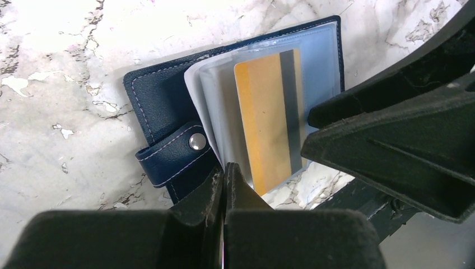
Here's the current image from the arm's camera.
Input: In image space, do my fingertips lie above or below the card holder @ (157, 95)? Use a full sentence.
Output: The fingertips appear below the card holder @ (157, 95) in the shot.
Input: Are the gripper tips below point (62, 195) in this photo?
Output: No.
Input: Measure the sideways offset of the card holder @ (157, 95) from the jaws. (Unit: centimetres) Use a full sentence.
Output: Lining my fingers up with the card holder @ (157, 95) takes a sideways move of 3.7 centimetres left.
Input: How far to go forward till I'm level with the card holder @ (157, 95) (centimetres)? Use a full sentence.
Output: The axial distance from the jaws to the card holder @ (157, 95) is 2.0 centimetres.
